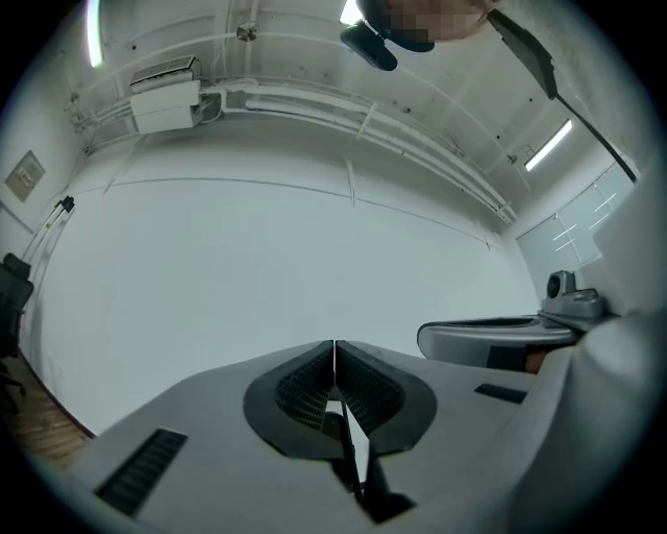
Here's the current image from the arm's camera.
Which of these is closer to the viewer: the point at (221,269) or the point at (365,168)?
point at (221,269)
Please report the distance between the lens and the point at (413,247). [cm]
119.4
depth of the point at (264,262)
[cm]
80.5
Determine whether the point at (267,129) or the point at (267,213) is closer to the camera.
point at (267,213)
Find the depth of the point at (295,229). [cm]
93.8
